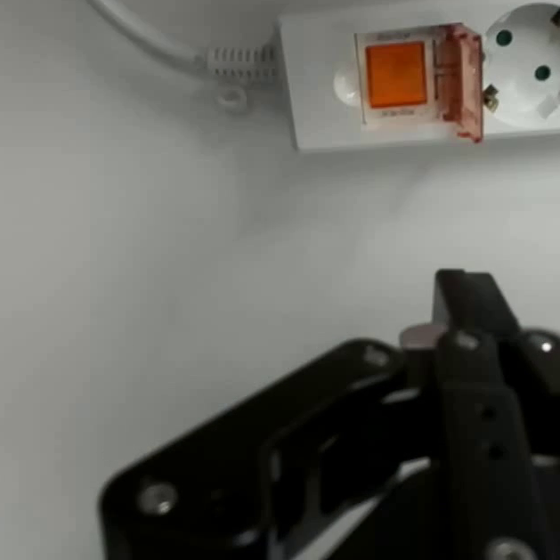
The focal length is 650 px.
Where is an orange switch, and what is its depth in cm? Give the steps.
Pixel: (395, 60)
Endpoints: (394, 43), (399, 106)
Size in pixels = √((399 - 394)² + (106 - 43)²) = 63 px
Actual size ≈ 2.2 cm
Distance from the camera = focal length · actual size / size in pixels = 650 · 2.2 / 63 = 22.7 cm
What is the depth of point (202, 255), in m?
0.306
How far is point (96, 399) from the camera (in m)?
0.350
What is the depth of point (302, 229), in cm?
29.8
